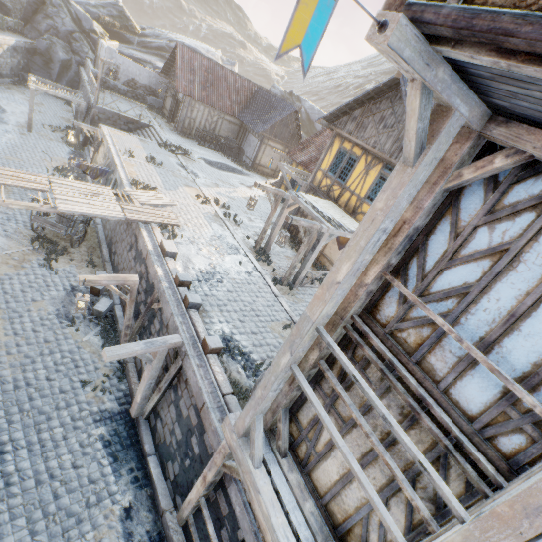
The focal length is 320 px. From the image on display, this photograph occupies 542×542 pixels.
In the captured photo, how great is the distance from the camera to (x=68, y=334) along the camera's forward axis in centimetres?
1091

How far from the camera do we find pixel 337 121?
16.0 m

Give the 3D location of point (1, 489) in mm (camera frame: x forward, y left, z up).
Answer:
(6987, 5871, -4784)

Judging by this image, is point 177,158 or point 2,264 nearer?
point 2,264

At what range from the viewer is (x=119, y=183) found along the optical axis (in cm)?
1511

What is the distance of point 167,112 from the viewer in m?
29.4

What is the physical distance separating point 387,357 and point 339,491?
99.3 inches

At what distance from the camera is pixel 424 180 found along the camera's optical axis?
348cm

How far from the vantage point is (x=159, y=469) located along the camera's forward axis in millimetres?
8203

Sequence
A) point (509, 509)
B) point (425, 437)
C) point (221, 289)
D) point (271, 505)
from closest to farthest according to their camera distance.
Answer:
1. point (509, 509)
2. point (425, 437)
3. point (271, 505)
4. point (221, 289)

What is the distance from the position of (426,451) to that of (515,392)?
1.48 meters

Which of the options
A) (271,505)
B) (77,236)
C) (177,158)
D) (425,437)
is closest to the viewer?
(425,437)

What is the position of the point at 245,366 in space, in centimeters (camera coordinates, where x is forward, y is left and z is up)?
(827, 66, -251)

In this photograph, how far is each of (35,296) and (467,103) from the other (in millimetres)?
13656

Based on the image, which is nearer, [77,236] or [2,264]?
[2,264]

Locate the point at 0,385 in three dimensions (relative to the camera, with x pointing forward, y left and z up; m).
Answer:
(8.76, 7.32, -3.11)

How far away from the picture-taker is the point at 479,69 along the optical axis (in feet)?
8.20

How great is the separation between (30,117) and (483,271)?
28.4 meters

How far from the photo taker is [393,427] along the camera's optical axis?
3.38 m

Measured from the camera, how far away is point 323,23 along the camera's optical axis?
215 cm

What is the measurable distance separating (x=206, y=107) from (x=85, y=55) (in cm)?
1596

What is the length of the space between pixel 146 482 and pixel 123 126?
80.9 ft

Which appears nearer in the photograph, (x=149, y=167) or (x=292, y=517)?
(x=292, y=517)
